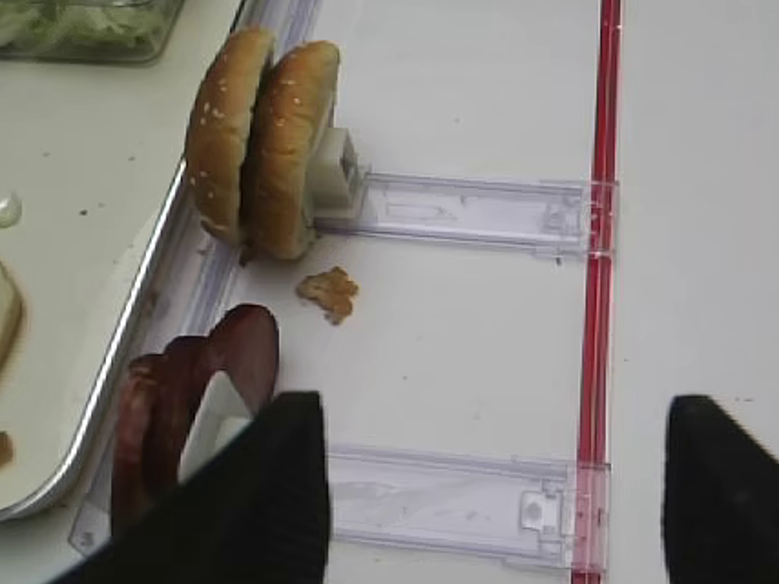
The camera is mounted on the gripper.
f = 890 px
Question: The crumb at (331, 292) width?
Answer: 2.4 centimeters

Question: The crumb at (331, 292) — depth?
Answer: 36.8 centimeters

